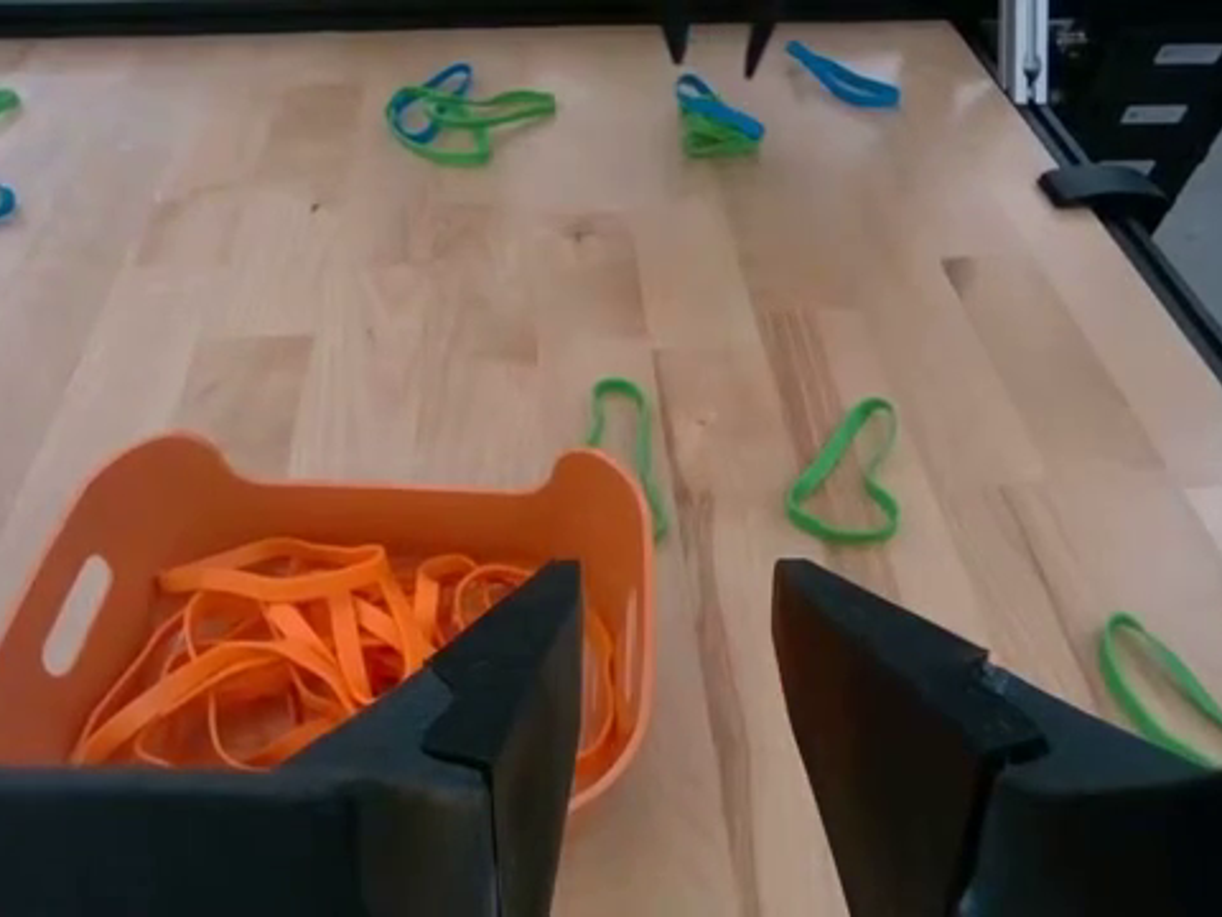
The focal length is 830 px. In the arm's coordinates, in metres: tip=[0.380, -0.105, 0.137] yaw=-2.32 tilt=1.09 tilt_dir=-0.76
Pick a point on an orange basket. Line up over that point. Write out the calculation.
Orange basket: at (169, 508)
Spot straight below the gripper: (626, 900)
Gap right in the image ≈ -0.135 m
Gap up in the image ≈ 0.093 m
Image right, in the arm's axes = (cos(yaw), sin(yaw)) = (cos(-2.32), sin(-2.32)) = (-0.681, -0.732)
Image up, in the arm's axes = (-sin(yaw), cos(yaw)) = (0.732, -0.681)
Move = gap right * image right + gap up * image up = -0.135 * (-0.681, -0.732) + 0.093 * (0.732, -0.681) = (0.160, 0.035) m
Goal = tip + move = (0.380, -0.105) + (0.160, 0.035) = (0.540, -0.070) m
Distance to move = sqrt(0.160^2 + 0.035^2) = 0.164 m
Lined up before the move (within 0.02 m)? 0.164 >= 0.02, so no
